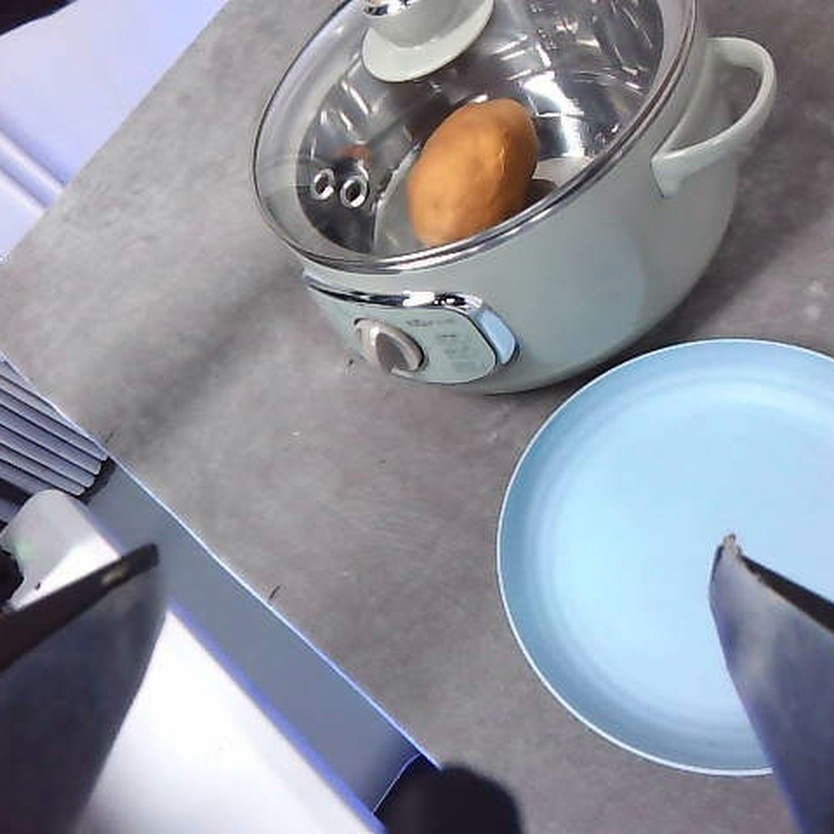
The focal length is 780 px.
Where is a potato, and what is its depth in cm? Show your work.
Position in the image: (471, 172)
Edges: (407, 190), (536, 147)
Apparent size = √((536 - 407)² + (190 - 147)²) = 136 px
True size ≈ 7.5 cm
Distance = focal length × true size / apparent size = 780 × 7.5 / 136 = 43.0 cm
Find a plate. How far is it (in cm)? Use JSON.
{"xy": [761, 442], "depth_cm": 38.2}
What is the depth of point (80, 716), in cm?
10.4
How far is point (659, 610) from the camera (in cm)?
36.6
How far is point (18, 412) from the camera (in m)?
1.58
